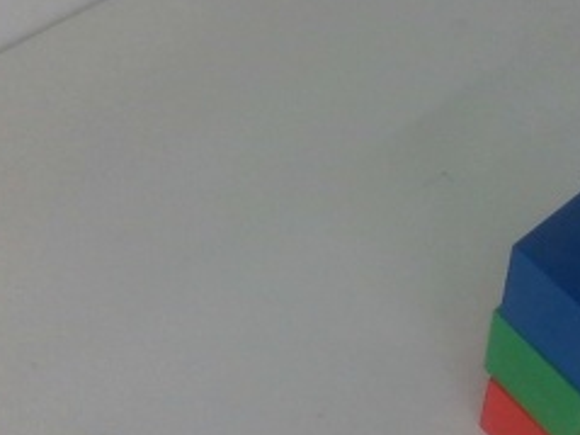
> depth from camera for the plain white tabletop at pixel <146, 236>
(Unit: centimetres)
That's 57.8 centimetres.
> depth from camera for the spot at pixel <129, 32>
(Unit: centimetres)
That's 65.9 centimetres.
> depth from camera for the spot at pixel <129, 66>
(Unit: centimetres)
That's 64.5 centimetres.
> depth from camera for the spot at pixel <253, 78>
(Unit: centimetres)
That's 63.0 centimetres.
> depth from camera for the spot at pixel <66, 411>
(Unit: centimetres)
That's 52.7 centimetres.
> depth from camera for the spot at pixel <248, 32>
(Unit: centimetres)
That's 65.1 centimetres.
